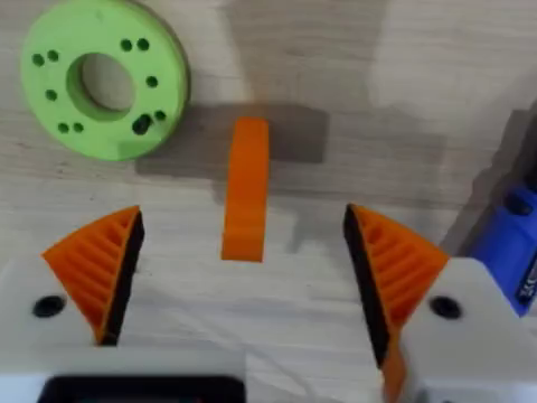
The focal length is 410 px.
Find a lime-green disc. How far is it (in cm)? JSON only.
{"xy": [103, 77], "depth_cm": 23.9}
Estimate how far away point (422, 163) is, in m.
0.26
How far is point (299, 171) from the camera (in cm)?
26.3
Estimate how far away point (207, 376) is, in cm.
9.0
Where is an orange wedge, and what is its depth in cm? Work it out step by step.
Pixel: (246, 187)
Edge pixels: (226, 187), (267, 190)
Apparent size = sqrt((267 - 226)**2 + (190 - 187)**2) = 41 px
Actual size ~ 2.0 cm
Distance from the camera = focal length * actual size / apparent size = 410 * 2.0 / 41 = 20.0 cm
